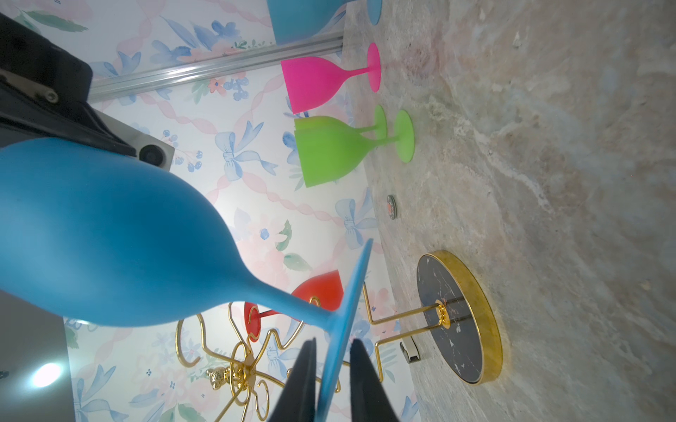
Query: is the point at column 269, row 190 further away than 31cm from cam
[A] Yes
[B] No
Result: [A]
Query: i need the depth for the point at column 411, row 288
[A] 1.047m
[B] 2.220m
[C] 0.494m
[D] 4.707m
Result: [C]
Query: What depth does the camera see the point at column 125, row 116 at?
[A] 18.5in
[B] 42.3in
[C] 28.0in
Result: [C]
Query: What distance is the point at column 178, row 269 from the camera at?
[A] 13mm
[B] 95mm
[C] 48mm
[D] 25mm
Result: [B]
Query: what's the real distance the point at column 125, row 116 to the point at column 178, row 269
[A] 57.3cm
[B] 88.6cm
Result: [B]
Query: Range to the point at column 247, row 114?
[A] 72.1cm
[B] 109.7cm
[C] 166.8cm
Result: [A]
